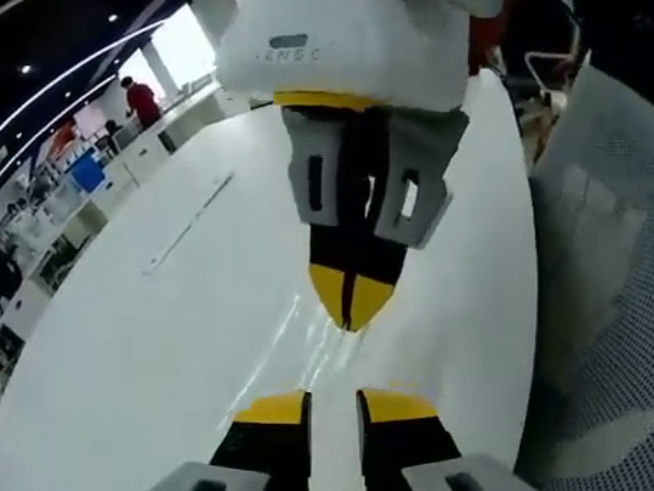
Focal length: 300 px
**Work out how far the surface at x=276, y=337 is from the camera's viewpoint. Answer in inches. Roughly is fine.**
Depth: 12 in.

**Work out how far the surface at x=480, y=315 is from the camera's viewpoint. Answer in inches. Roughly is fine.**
Depth: 9 in.

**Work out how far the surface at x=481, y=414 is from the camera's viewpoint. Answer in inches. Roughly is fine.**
Depth: 7 in.

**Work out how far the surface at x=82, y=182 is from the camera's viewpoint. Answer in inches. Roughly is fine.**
Depth: 69 in.

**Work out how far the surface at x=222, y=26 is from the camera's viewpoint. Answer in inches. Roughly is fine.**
Depth: 136 in.

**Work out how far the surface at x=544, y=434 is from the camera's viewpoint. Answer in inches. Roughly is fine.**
Depth: 6 in.

